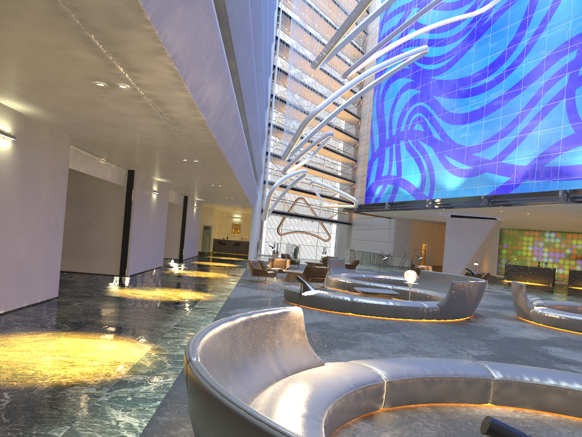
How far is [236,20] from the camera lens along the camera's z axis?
1075 cm

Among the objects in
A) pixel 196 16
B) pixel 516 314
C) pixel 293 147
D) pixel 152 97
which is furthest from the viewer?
pixel 293 147

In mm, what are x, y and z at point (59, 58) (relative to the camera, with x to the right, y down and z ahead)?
(-2546, -1948, 5537)

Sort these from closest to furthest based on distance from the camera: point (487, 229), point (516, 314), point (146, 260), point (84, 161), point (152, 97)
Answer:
1. point (152, 97)
2. point (84, 161)
3. point (516, 314)
4. point (146, 260)
5. point (487, 229)

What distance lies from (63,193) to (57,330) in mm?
3982

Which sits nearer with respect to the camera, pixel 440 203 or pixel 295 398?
pixel 295 398

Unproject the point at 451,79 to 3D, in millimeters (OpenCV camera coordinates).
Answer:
(10421, -10137, 32694)

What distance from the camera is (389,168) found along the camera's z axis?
39.3 meters

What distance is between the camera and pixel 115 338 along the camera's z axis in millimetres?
7440

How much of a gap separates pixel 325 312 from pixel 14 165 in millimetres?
7072

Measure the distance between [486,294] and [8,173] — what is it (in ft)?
59.6

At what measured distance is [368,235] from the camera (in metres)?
54.9

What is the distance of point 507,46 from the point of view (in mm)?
28121

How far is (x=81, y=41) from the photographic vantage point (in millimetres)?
4969

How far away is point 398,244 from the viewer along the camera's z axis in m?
47.3

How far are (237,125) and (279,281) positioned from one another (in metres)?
8.69

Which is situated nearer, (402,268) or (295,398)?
(295,398)

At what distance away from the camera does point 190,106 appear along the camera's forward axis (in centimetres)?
725

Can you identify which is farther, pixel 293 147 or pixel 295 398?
pixel 293 147

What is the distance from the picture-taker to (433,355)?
8082 millimetres

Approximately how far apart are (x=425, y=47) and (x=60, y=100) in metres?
23.6

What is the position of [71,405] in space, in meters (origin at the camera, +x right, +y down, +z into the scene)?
(-2.02, 1.56, 4.64)

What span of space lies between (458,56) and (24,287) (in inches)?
1196
